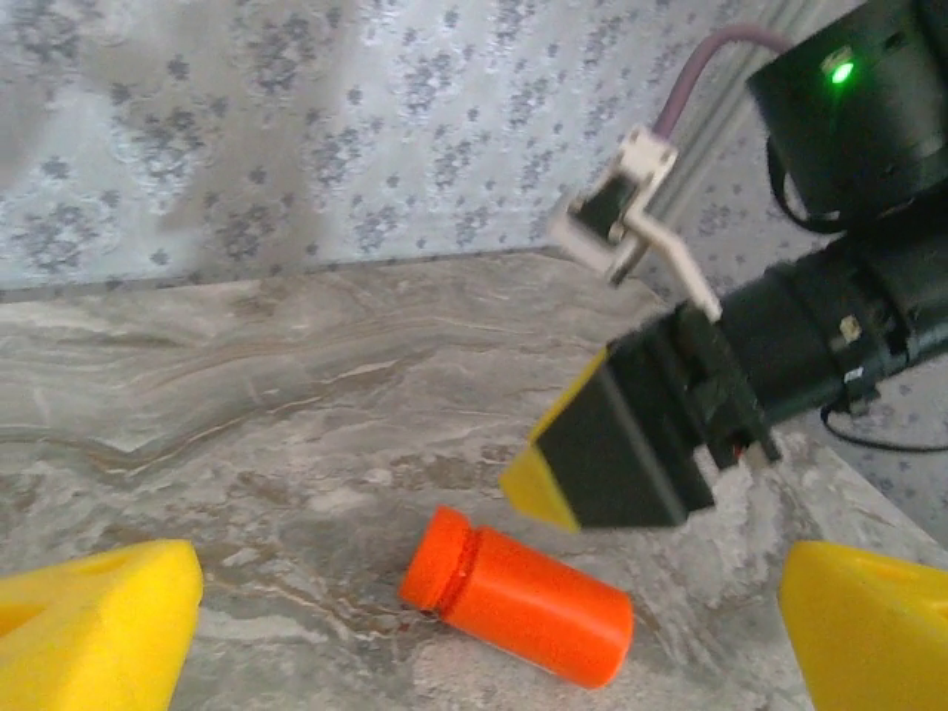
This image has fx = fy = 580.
**Question:** Real dimensions only: which is smaller, the round cap at (433,566) or the orange bottle?
**Answer:** round cap

**Question:** Toward the round cap at (433,566), how far does the orange bottle at (495,588) need to go in each camera direction: left/right, up/down, forward/back? Use centimetres.
**Answer:** left 3.0, up 1.1, back 0.2

